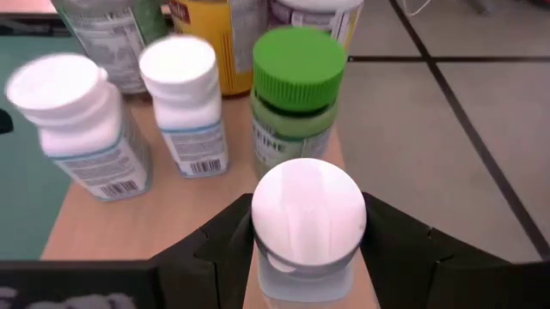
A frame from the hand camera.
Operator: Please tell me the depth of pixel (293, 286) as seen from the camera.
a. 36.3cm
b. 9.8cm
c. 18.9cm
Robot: b. 9.8cm
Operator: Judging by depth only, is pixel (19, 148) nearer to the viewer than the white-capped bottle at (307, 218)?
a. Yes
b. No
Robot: b. No
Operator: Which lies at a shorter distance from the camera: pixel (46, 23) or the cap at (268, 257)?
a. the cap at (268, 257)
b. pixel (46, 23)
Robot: a. the cap at (268, 257)
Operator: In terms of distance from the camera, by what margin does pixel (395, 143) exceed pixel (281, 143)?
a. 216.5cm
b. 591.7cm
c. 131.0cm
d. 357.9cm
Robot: c. 131.0cm
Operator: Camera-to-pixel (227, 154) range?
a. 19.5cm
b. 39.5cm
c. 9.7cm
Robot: a. 19.5cm
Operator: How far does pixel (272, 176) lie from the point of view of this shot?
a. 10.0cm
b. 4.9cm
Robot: a. 10.0cm
